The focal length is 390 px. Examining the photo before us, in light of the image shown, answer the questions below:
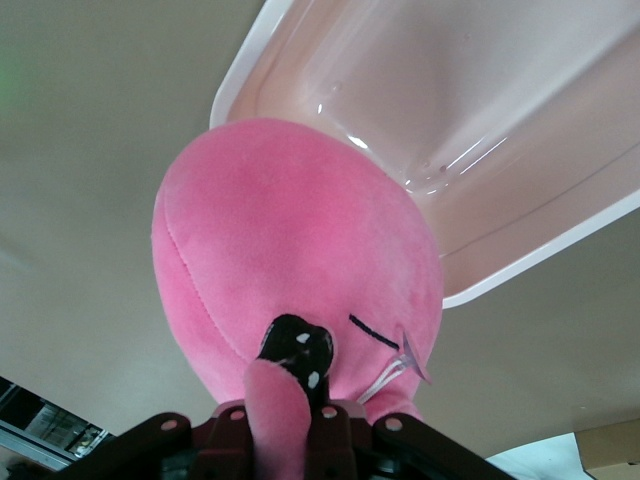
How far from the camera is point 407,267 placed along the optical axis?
0.660ft

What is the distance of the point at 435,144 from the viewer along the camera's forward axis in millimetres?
372

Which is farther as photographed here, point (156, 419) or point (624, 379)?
point (624, 379)

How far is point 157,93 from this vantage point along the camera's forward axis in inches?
16.05

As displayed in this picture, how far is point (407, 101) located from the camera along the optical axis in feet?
1.16

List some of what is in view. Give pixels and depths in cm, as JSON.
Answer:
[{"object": "toy", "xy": [290, 250], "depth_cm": 18.0}]

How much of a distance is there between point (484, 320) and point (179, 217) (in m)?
0.43

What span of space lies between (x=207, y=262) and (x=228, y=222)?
0.02m

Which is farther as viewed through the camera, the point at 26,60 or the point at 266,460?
the point at 26,60

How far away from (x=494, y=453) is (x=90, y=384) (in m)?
0.86

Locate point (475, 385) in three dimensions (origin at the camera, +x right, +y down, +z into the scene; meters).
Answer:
(0.231, 0.217, 0.581)

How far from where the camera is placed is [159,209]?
0.21 metres

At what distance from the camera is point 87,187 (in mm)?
512

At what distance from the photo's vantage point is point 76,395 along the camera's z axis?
92.7 cm

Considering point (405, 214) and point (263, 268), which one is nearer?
point (263, 268)

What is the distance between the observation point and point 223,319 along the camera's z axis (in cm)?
17.2

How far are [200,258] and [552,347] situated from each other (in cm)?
49.9

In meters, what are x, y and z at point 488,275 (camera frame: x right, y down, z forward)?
(0.119, 0.024, 0.276)
